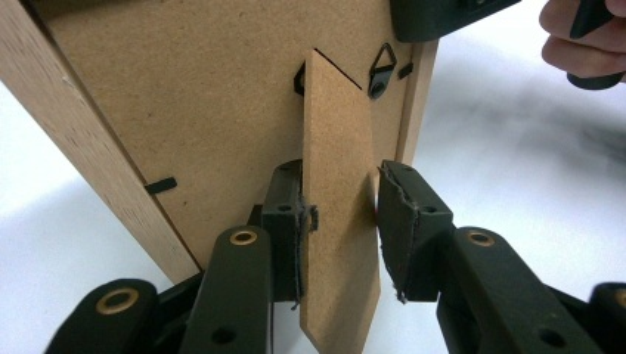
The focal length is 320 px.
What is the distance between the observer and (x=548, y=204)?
19.3cm

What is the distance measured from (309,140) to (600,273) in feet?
0.622

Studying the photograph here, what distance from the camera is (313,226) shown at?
7.6 cm

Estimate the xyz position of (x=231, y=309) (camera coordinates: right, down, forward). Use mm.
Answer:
(-13, 21, 50)

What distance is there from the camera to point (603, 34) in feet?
0.454

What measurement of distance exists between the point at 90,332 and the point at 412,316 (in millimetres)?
135

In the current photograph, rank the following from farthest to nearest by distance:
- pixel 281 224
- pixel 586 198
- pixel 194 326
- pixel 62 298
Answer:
pixel 586 198
pixel 62 298
pixel 281 224
pixel 194 326

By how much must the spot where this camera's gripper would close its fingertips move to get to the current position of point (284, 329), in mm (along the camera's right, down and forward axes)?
(-23, 60, 26)

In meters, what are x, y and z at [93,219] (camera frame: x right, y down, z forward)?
(-0.111, 0.022, 0.162)

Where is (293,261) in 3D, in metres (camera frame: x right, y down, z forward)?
(-0.004, 0.019, 0.072)

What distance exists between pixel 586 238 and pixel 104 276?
256 millimetres

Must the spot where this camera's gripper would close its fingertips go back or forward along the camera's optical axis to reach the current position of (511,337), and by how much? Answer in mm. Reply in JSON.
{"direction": "back", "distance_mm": 69}

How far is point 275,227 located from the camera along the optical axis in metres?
0.070

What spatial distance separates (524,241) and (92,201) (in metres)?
0.236

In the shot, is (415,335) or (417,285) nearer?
(417,285)

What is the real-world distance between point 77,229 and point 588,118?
1.147 ft

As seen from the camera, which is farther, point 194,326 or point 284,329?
point 284,329

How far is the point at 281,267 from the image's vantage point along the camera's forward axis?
0.236ft

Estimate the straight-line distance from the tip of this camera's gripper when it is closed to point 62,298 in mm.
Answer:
131

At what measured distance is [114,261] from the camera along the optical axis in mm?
150

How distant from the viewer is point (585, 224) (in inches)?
7.35

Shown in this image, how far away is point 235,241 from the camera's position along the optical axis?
2.60 inches

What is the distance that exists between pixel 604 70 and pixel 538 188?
7.9cm

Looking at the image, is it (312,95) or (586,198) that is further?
(586,198)

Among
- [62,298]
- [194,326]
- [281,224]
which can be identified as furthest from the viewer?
[62,298]

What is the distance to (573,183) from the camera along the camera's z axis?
205mm

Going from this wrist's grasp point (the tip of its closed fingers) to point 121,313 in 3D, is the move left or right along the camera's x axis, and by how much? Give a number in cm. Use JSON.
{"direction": "left", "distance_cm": 4.1}
